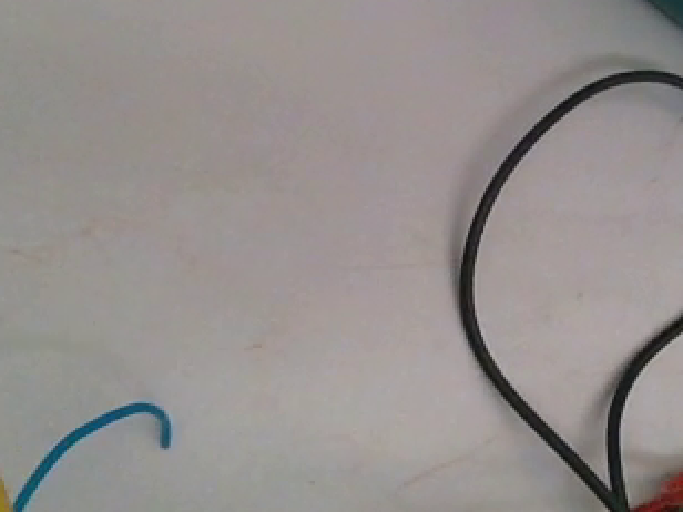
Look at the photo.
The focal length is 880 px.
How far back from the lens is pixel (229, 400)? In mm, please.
approx. 187 mm
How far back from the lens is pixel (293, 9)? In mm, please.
approx. 205 mm
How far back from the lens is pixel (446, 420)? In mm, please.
approx. 200 mm
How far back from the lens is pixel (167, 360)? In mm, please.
approx. 185 mm
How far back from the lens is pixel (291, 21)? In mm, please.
approx. 205 mm
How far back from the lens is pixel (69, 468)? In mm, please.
approx. 176 mm
